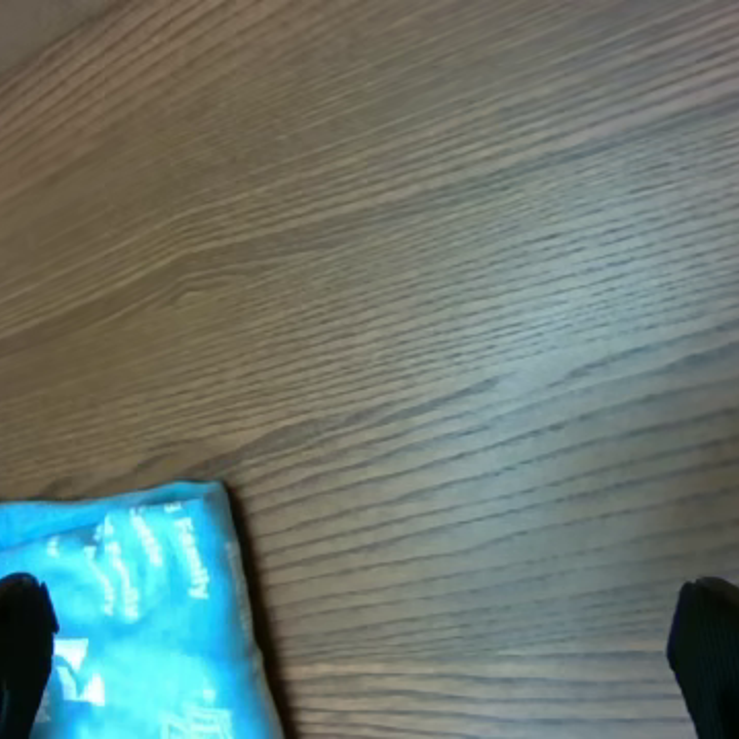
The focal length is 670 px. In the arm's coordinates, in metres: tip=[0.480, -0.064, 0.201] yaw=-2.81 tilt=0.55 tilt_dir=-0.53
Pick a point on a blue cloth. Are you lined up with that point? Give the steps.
Blue cloth: pixel (132, 555)
Going straight down, the gripper lands at: (543, 440)
Error right in the image ≈ -0.197 m
Error up in the image ≈ -0.065 m
Image right, in the arm's axes = (cos(yaw), sin(yaw)) = (cos(-2.81), sin(-2.81)) = (-0.946, -0.326)
Image up, in the arm's axes = (-sin(yaw), cos(yaw)) = (0.326, -0.946)
Move = error right * image right + error up * image up = -0.197 * (-0.946, -0.326) + (-0.065) * (0.326, -0.946) = (0.165, 0.126) m
New position = tip + move = (0.480, -0.064) + (0.165, 0.126) = (0.645, 0.062) m
Length of the move = sqrt(0.165^2 + 0.126^2) = 0.208 m
Lined up (within 0.02 m)? 0.208 >= 0.02, so no
